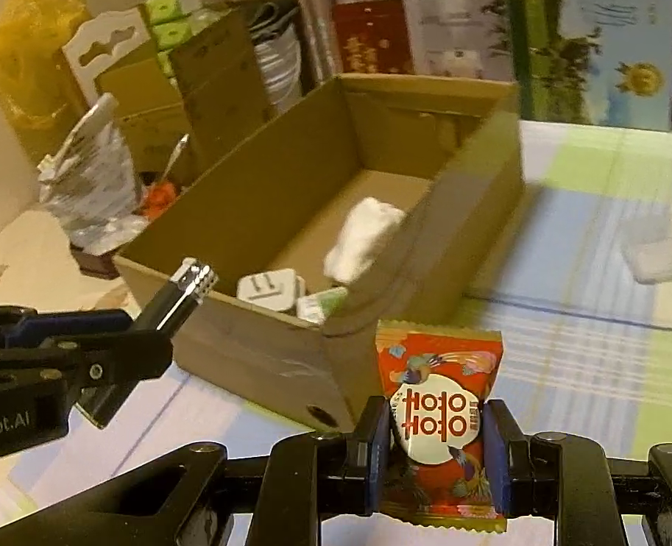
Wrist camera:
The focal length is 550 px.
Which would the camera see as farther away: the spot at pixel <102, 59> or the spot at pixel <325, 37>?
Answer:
The spot at pixel <325, 37> lies farther out.
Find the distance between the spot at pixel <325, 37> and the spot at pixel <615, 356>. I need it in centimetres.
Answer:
Around 161.1 cm, point to point.
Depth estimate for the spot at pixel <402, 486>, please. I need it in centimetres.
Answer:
13.0 cm from the camera.
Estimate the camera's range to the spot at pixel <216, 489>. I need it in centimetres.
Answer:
Roughly 8.5 cm.
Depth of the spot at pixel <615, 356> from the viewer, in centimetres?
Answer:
I'd say 38.1 cm.
